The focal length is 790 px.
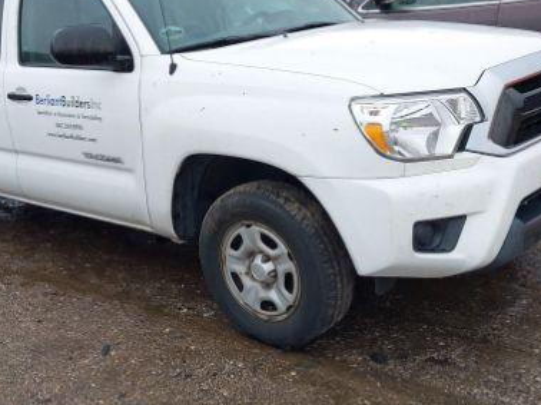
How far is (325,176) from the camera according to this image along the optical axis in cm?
316

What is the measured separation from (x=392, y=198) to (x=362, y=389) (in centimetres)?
86

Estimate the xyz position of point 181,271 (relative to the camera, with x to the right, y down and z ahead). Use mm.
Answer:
(-548, 420, 4790)

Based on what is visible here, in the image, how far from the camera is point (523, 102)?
132 inches

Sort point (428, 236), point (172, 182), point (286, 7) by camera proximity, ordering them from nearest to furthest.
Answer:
point (428, 236)
point (172, 182)
point (286, 7)

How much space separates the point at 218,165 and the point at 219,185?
0.17m

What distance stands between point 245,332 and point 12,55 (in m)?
2.15

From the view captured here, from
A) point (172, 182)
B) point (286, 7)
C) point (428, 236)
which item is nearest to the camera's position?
point (428, 236)

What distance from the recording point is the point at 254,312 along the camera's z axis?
3663 mm

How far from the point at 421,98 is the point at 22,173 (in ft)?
8.38

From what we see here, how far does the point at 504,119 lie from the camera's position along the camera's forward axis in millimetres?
3274

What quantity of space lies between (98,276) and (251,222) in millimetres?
1655

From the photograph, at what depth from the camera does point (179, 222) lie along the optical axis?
390 centimetres

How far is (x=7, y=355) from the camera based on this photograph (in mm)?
3789

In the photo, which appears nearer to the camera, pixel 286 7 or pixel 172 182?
pixel 172 182

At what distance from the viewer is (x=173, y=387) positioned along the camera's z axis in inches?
135

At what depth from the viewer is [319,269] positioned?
10.8 feet

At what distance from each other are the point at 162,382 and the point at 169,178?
955mm

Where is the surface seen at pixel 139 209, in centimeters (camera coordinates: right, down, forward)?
(-67, 4, 398)

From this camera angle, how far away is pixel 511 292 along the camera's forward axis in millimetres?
4190

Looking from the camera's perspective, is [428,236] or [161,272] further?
[161,272]

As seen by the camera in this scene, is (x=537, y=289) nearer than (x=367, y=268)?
No

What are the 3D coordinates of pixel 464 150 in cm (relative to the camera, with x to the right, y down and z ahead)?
(76, -20, 315)
